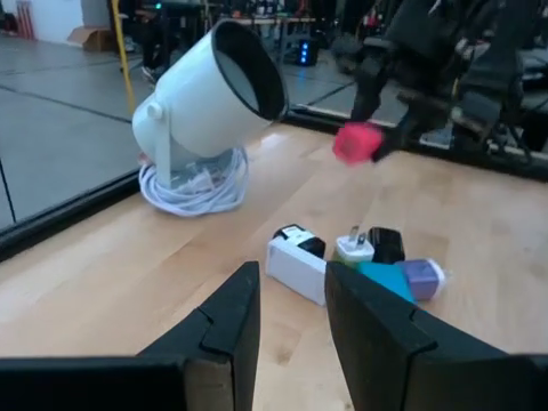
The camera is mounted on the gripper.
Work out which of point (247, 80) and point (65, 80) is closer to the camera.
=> Point (247, 80).
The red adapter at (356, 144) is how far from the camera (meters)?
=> Around 0.37 metres.
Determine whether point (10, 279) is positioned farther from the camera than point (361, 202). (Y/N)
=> N.
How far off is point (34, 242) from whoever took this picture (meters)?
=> Around 0.33 metres.
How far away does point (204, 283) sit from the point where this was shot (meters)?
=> Around 0.32 metres.
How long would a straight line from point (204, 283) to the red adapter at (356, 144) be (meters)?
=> Around 0.20 metres.
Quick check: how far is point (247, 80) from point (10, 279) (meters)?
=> Around 0.31 metres.
